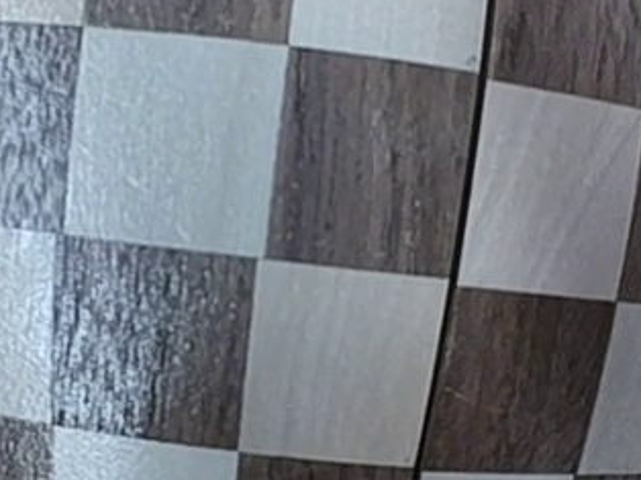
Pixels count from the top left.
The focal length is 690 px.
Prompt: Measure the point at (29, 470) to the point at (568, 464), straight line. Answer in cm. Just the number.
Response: 8.9

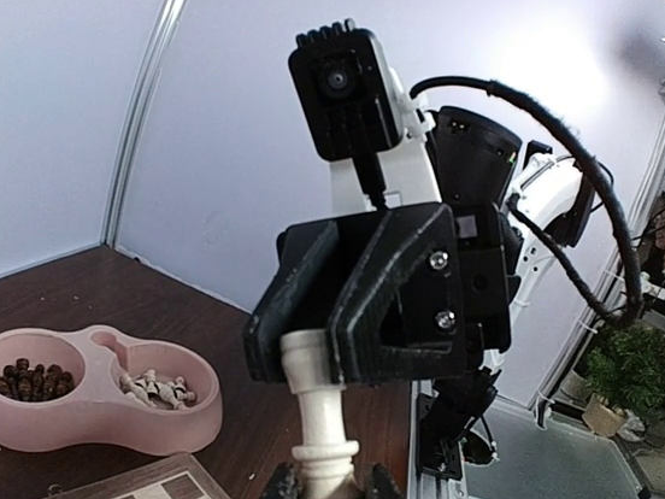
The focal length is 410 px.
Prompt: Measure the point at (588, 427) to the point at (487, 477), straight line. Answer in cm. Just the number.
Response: 43.3

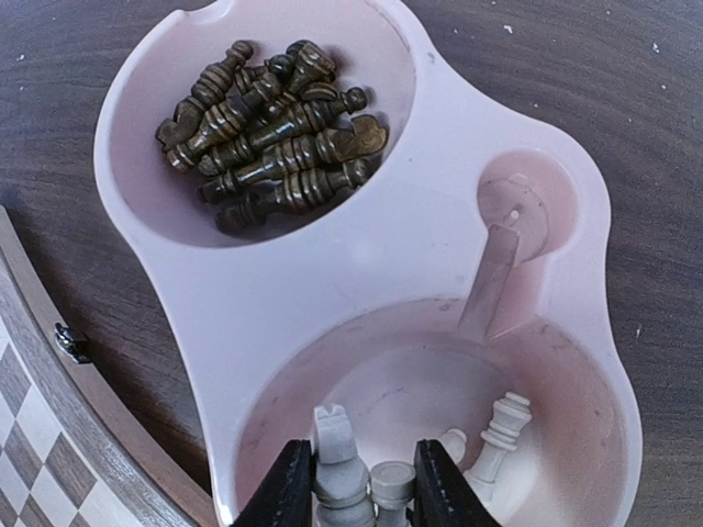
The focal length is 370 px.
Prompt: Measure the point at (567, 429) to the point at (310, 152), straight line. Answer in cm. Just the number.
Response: 14.8

